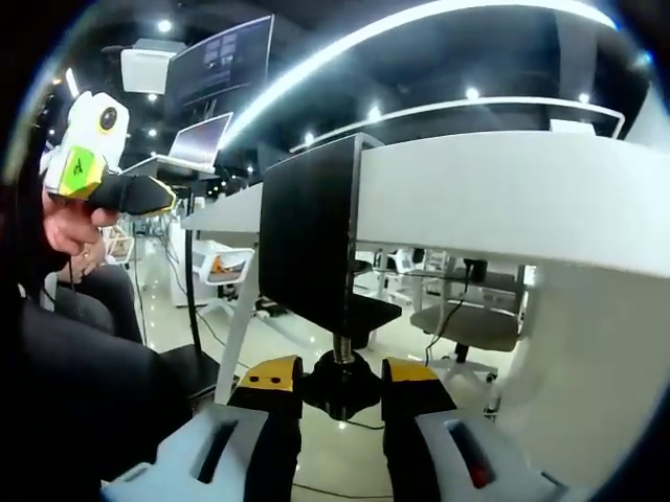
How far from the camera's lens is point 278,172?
7.3 centimetres

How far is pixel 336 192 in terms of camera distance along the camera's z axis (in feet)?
0.180

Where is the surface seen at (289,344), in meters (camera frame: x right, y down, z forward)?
(-0.382, 0.644, 1.373)

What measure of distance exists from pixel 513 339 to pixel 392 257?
1.769m

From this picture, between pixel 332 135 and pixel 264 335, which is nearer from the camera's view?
pixel 264 335

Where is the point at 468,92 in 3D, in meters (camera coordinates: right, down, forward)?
(1.753, -2.255, 2.171)

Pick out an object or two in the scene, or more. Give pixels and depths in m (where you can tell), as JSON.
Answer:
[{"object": "black clamp fixture", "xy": [312, 232], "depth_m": 0.060}, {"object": "black knob", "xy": [341, 385], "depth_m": 0.084}, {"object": "white desk", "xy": [503, 199], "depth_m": 0.034}, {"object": "laptop", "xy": [197, 142], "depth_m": 0.652}, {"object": "monitor", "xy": [222, 59]}]

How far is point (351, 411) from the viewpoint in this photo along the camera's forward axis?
79mm

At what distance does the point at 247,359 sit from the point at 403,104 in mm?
3816

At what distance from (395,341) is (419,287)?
0.763m

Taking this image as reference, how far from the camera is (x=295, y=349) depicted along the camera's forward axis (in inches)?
51.89

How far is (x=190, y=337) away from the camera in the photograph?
1155 mm

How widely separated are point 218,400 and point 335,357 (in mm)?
946

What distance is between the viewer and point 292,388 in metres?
0.073

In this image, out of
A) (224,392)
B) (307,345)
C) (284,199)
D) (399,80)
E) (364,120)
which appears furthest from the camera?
(364,120)

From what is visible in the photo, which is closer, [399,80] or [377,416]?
[377,416]

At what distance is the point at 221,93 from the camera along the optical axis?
62.5 cm

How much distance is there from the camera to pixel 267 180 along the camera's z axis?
0.079 metres
